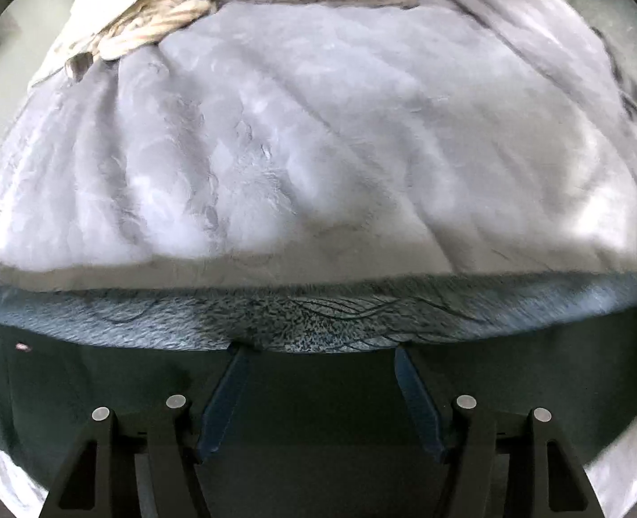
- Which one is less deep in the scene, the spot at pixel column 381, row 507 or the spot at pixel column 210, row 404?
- the spot at pixel column 210, row 404
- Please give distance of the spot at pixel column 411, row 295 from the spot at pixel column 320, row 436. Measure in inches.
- about 3.4 inches
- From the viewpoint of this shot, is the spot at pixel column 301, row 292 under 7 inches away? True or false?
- true
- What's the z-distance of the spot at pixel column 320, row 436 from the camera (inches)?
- about 4.6 inches
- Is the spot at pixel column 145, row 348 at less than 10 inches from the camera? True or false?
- true
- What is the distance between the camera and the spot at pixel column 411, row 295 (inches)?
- about 5.3 inches
